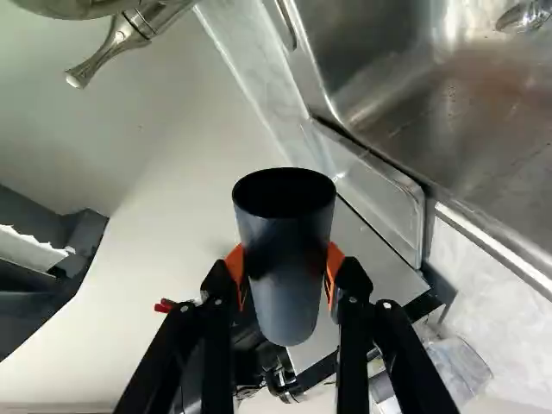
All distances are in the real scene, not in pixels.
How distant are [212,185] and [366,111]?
15.27 inches

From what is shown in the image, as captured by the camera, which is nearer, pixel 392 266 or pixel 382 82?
pixel 382 82

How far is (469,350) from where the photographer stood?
1.531ft

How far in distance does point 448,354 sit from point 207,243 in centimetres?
70.7

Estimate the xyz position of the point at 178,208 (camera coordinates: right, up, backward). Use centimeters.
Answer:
(-27.5, 1.7, -53.6)

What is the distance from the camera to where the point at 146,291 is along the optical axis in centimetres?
68.0

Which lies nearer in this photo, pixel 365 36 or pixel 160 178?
pixel 365 36

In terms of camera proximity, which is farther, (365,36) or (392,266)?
(392,266)

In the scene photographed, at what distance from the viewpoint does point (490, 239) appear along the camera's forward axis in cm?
20.1

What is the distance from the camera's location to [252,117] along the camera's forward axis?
464mm

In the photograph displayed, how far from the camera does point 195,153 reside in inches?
18.43

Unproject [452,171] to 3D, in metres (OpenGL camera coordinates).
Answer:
(0.191, 0.049, -0.232)

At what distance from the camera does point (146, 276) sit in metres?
0.638

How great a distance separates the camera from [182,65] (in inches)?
14.44

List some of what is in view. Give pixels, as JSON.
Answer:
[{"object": "dark cup", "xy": [286, 297]}]

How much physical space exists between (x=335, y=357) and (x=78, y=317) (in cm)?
80.7

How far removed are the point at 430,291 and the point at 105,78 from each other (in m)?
0.667

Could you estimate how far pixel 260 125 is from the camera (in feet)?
1.580
